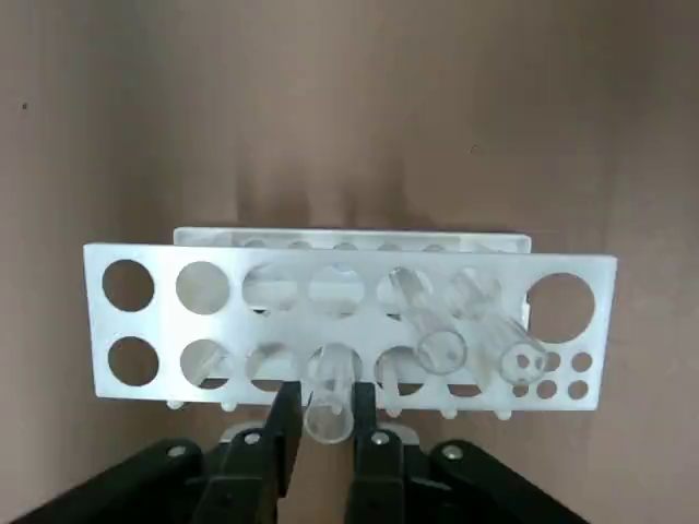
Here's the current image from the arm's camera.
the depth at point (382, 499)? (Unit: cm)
8 cm
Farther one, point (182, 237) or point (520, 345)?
point (182, 237)
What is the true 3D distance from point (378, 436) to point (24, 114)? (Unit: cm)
29 cm
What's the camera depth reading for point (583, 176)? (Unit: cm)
26 cm
